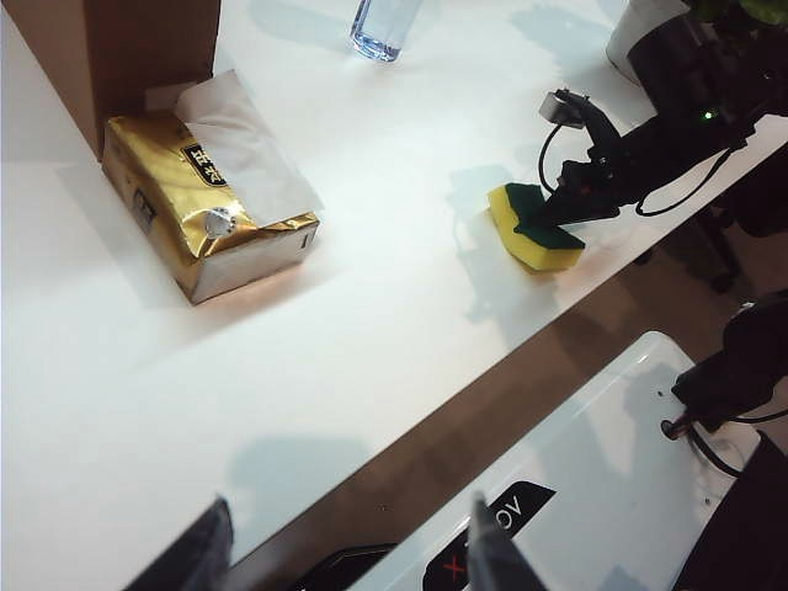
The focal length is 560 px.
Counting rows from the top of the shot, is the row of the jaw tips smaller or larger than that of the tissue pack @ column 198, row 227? larger
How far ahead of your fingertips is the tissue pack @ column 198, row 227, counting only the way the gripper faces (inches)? 11.4 in
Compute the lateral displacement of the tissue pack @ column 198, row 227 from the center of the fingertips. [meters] left: 0.133 m
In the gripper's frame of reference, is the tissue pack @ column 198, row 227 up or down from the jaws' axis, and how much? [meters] down: 0.064 m
